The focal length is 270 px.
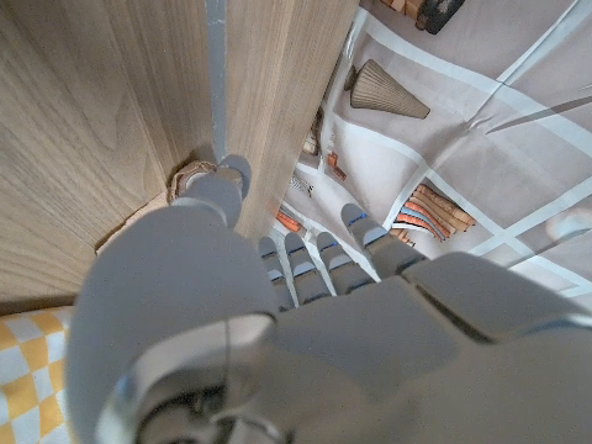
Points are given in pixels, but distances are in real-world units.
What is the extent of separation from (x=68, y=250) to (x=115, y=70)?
0.457 feet

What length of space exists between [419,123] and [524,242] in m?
0.229

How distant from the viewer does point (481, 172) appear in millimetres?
433

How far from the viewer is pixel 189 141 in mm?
254

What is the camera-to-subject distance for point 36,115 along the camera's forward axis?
0.131 meters

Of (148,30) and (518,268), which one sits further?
(518,268)

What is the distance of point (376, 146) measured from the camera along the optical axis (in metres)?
0.522

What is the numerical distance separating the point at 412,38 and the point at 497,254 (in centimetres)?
34.9

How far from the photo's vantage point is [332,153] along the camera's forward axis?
600 millimetres

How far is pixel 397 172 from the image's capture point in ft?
1.786

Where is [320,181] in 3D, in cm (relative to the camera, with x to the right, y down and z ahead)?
(5.7, -9.1, 69.5)

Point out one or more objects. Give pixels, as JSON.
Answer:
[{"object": "roll", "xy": [180, 185]}]

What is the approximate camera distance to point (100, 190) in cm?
19.8

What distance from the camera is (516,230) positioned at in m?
0.445

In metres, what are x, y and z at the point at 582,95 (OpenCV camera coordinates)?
(0.307, -0.125, 0.325)

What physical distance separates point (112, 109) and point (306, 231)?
2.474 feet

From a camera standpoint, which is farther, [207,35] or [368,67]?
[368,67]

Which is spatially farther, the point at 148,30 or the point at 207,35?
the point at 207,35
